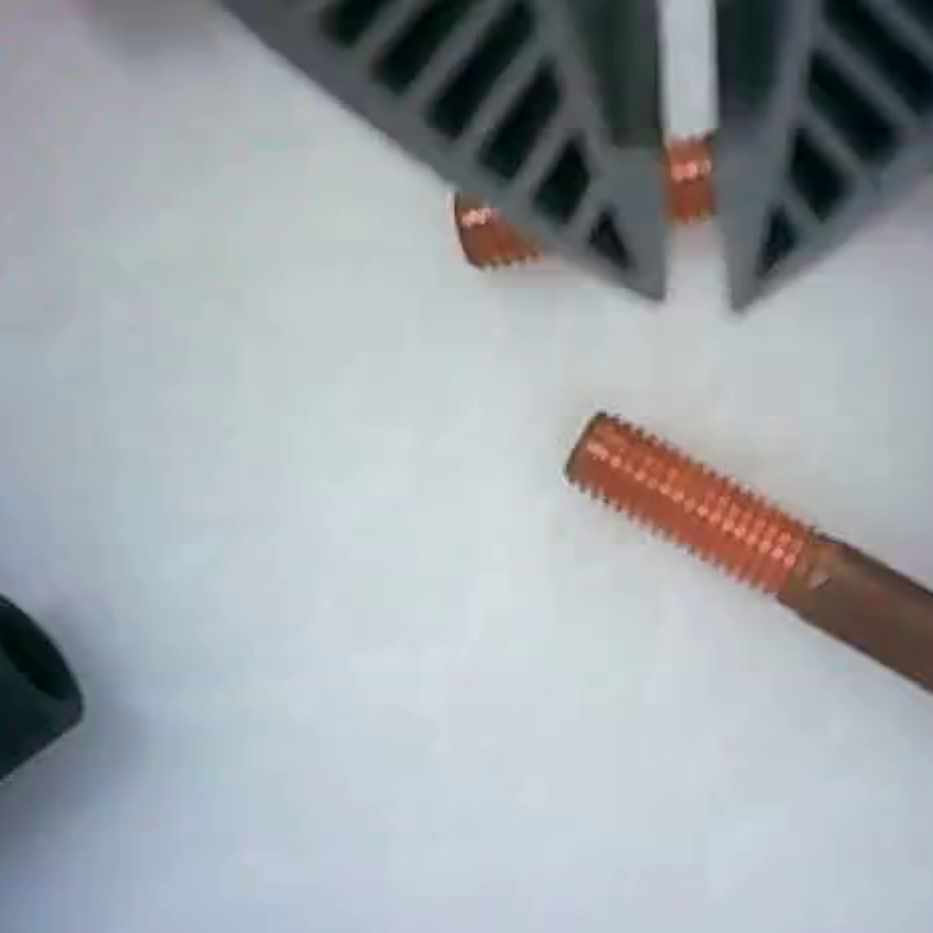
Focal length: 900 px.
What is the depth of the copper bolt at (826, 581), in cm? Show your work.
Physical size ≈ 1.9 cm
Edges: (805, 619), (847, 544)
Size in pixels = √((847 - 805)² + (619 - 544)²) = 86 px
Distance = focal length × physical size / size in pixels = 900 × 1.9 / 86 = 19.9 cm
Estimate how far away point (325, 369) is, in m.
0.23
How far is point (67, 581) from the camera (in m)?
0.23
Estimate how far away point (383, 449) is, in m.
0.23
